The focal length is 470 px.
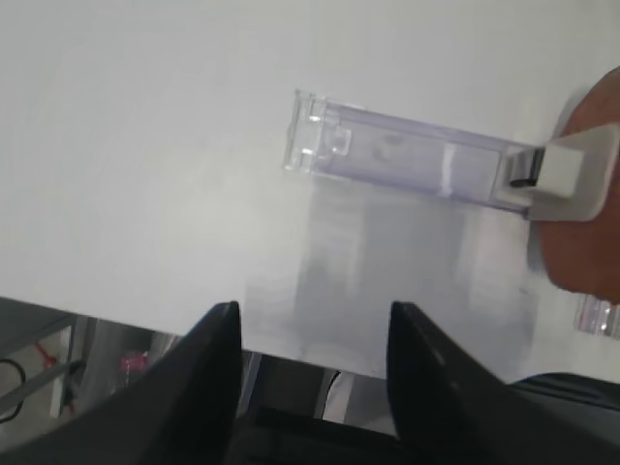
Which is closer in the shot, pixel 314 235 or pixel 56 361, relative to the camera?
pixel 314 235

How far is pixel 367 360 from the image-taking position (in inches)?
9.46

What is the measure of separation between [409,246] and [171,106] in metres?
0.138

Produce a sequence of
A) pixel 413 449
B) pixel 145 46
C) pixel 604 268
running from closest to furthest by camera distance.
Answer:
pixel 413 449 → pixel 604 268 → pixel 145 46

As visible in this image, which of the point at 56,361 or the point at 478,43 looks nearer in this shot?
the point at 478,43

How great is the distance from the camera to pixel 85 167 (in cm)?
23.6

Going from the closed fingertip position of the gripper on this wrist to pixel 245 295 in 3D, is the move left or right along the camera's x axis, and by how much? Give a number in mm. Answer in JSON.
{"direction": "left", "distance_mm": 34}

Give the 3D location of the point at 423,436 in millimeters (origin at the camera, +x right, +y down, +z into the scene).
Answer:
(21, 42, 89)

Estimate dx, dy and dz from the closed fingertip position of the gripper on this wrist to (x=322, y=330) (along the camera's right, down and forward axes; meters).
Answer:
(0.005, 0.033, 0.119)

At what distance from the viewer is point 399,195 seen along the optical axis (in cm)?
23.9

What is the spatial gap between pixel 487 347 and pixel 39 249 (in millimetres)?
230

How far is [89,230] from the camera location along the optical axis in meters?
0.237

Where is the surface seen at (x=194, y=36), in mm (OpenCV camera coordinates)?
(-58, -86, 235)

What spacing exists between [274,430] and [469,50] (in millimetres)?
210

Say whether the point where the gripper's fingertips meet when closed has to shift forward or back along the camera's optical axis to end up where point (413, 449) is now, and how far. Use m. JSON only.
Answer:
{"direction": "back", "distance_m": 0.024}

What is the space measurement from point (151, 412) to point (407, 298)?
0.185 metres

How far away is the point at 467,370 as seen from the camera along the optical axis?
0.084m

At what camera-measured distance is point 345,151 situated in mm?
237

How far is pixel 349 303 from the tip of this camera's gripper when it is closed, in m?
0.122

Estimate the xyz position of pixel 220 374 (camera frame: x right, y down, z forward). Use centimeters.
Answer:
(-1.8, 3.3, 9.7)

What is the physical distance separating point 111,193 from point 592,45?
24.9 centimetres

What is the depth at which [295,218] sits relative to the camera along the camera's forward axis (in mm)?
238

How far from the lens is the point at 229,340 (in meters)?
0.104

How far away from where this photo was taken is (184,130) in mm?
236

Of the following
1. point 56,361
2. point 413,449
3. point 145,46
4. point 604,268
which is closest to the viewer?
point 413,449

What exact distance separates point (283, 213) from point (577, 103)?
0.157m
